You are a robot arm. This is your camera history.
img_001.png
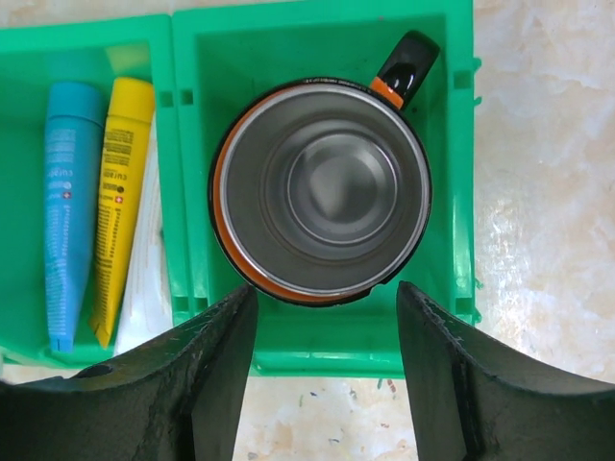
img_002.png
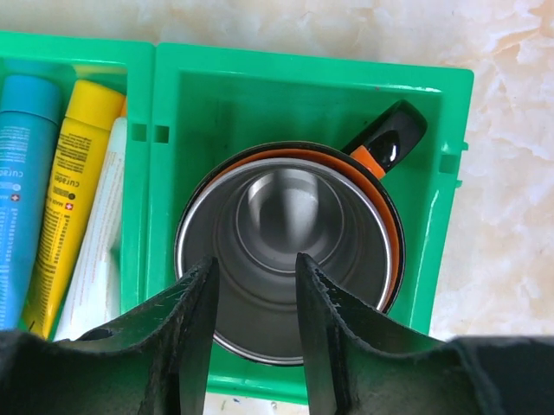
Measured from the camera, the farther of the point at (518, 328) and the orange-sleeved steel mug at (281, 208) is the point at (518, 328).
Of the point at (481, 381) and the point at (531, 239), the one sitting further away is the point at (531, 239).
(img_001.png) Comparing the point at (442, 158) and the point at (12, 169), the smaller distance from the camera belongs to the point at (442, 158).
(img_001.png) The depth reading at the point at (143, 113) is 23.5 cm.
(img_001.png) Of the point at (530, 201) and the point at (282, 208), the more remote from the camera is the point at (530, 201).
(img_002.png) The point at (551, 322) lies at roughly 22.9 cm from the camera.
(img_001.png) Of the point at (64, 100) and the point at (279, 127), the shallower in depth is the point at (279, 127).
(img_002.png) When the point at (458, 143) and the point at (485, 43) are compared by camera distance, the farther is the point at (485, 43).
